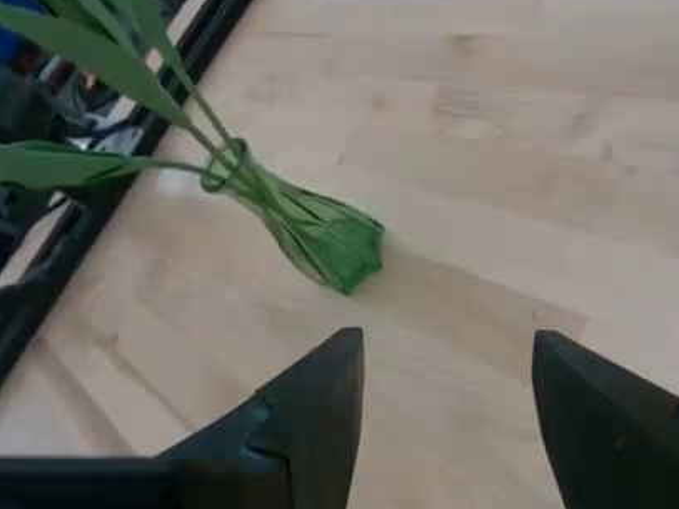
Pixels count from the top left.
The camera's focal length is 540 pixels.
Operator: In this picture, how far from the camera is the green vase at (324,242)? Tell me briefly.
Robot: It's about 36 centimeters away.
Operator: How far does pixel (399,187) lie from the point of view of this shot? Tell me briefly.
Robot: Somewhere near 41 centimeters.
Operator: How far does the camera sit from pixel (27,414)? Tell me briefly.
Robot: Roughly 59 centimeters from the viewpoint.
